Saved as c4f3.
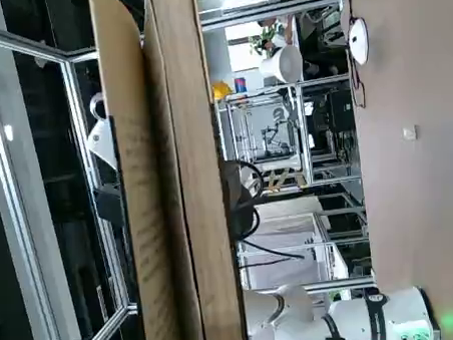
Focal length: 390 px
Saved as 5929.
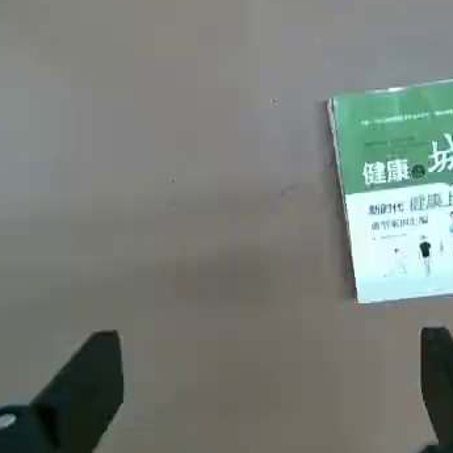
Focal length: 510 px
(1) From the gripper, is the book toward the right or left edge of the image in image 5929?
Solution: Right.
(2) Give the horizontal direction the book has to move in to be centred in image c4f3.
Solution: Right.
